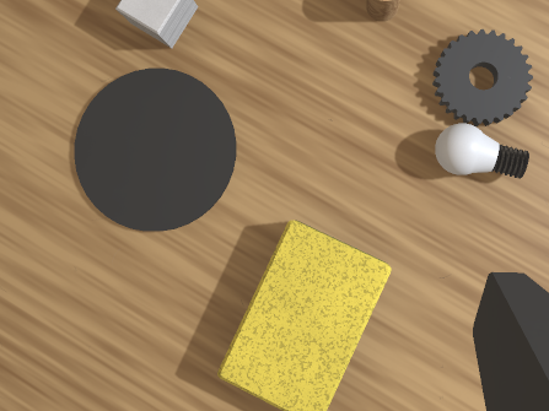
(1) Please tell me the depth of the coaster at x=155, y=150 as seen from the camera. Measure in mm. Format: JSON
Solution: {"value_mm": 390}
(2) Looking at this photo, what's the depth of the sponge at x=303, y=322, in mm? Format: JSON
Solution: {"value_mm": 353}
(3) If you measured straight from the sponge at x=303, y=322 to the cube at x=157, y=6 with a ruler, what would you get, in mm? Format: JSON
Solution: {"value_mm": 198}
